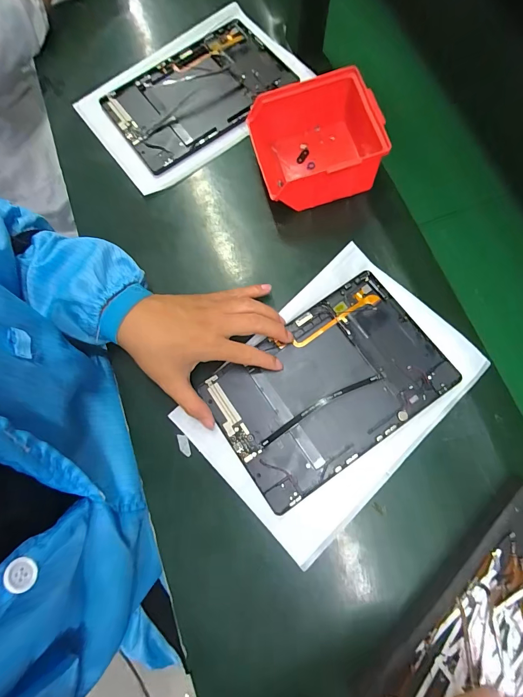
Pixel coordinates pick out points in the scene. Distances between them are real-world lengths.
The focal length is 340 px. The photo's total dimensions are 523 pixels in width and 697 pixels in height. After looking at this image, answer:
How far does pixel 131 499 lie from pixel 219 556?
0.370 ft

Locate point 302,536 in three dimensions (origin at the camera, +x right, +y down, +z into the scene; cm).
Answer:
(4.0, 18.1, 32.4)

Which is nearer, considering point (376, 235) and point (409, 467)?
point (409, 467)

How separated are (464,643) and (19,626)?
1.144 feet

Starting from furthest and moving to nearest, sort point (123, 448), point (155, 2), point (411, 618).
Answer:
point (155, 2) → point (123, 448) → point (411, 618)

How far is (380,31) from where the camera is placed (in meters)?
0.578

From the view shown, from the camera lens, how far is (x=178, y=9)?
56.1cm

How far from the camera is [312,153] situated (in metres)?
0.432

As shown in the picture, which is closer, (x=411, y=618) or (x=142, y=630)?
(x=411, y=618)

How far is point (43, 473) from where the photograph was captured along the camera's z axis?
0.830 feet

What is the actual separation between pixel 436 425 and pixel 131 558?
0.355 m

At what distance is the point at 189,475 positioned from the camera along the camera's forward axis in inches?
13.92

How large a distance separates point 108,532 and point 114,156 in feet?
1.481

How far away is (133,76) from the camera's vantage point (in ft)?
1.494

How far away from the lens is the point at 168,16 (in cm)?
56.8

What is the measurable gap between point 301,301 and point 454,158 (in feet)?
1.550

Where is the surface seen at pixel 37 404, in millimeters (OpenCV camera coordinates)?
(-183, 46, 275)

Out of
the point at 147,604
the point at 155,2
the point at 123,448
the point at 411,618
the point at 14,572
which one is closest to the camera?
the point at 14,572

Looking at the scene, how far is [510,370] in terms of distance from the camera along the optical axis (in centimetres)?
56.3

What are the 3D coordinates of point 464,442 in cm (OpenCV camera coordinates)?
(20.8, 9.6, 34.3)

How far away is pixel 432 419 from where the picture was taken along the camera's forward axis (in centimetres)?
34.1

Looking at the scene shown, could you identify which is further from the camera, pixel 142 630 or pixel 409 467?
pixel 142 630

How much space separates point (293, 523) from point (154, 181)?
0.427 metres
